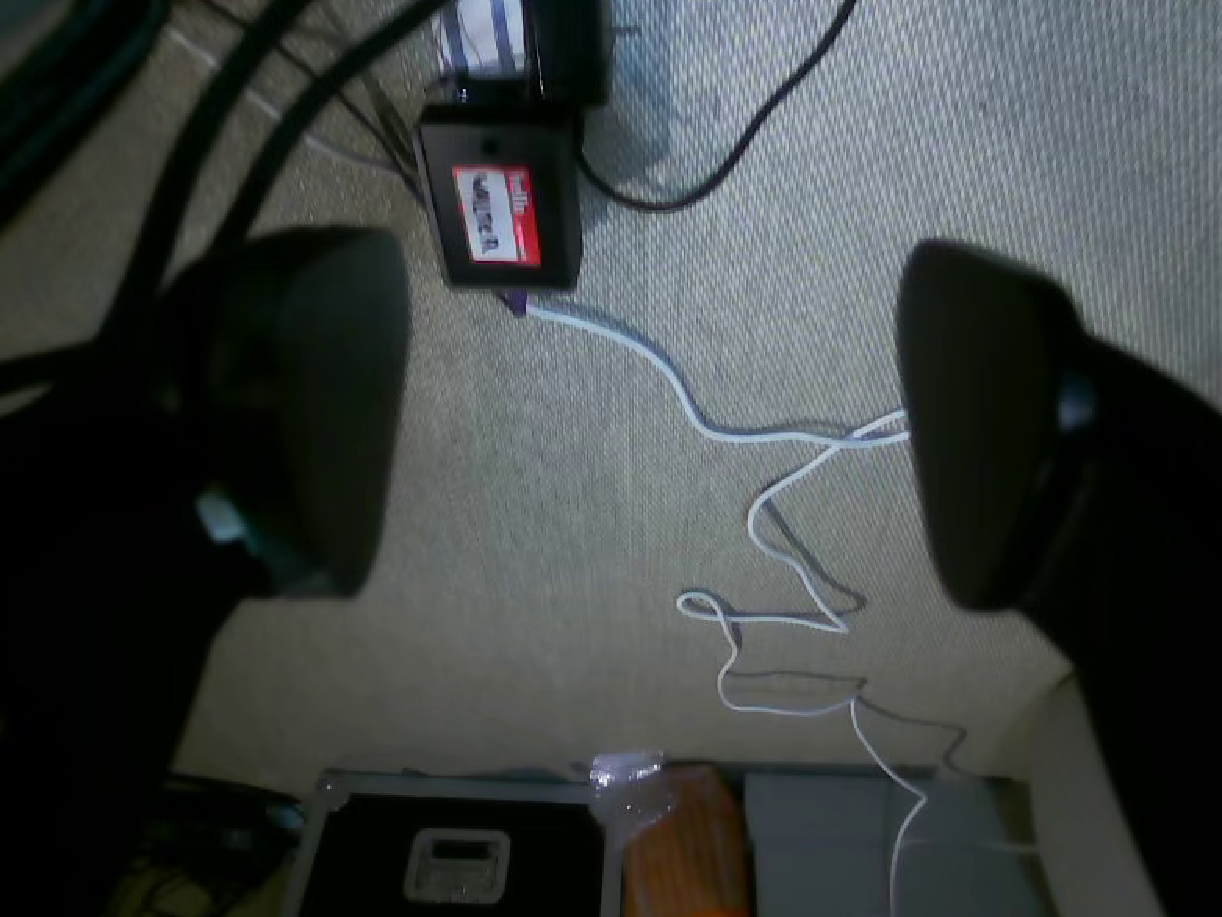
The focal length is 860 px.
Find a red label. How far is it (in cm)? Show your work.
Position in the image: (496, 210)
Endpoints: (490, 165), (503, 264)
Span in the image = √((503 − 490)² + (264 − 165)²) = 100 px
True span ≈ 6.3 cm
Distance from the camera = focal length × true span / span in the image = 860 × 6.3 / 100 = 54.2 cm
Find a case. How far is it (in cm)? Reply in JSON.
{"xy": [452, 852], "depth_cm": 111.0}
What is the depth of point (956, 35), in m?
0.472
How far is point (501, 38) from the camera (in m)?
0.485
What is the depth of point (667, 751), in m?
1.069
